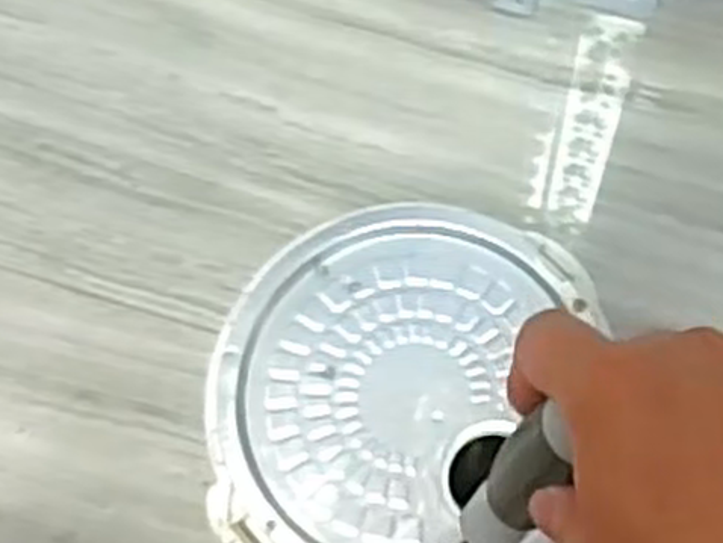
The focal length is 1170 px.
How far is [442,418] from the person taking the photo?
1.867ft

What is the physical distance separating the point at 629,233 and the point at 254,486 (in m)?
0.346

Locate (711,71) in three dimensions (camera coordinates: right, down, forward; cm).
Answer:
(25.2, -14.4, 83.1)

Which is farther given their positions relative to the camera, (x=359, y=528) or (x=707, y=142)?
(x=707, y=142)

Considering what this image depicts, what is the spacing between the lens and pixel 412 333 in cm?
58.5

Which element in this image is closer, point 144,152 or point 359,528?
point 359,528

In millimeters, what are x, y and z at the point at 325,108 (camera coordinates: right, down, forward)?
(-25, -117, 841)

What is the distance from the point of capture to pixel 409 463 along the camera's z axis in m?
0.565

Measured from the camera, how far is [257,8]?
868 millimetres

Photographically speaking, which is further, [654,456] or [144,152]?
[144,152]

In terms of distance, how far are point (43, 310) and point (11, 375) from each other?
1.87 inches

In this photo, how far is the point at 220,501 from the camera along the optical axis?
0.563 metres

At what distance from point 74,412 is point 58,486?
0.049 metres

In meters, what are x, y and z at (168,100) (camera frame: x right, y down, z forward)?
(-0.138, -0.123, 0.848)

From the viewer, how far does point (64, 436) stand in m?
0.770

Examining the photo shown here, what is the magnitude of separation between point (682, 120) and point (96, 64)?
1.390ft

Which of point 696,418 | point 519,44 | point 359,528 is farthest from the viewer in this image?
point 519,44

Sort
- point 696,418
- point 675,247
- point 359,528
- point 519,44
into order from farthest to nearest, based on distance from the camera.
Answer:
point 519,44, point 675,247, point 359,528, point 696,418

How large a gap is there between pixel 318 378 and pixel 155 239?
0.893ft

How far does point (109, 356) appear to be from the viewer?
0.787m

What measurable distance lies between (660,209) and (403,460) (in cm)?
32.7

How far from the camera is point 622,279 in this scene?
0.763 metres

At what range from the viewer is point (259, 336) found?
0.583 metres
